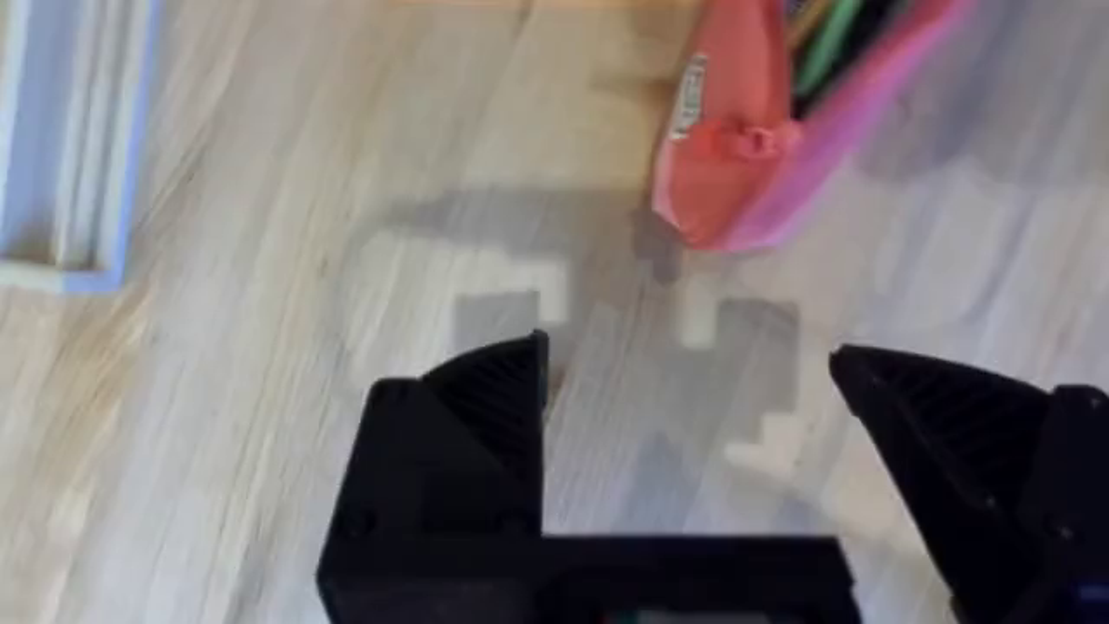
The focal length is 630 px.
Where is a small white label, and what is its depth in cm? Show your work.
Location: (690, 94)
Edge pixels: (683, 137), (699, 54)
Size in pixels = √((699 - 683)² + (137 - 54)²) = 85 px
True size ≈ 3.9 cm
Depth = focal length · true size / size in pixels = 630 · 3.9 / 85 = 28.9 cm
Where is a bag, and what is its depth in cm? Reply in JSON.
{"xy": [756, 141], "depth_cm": 25.2}
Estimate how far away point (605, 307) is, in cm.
34.7
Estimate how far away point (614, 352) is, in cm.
34.8
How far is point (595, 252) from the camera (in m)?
0.346
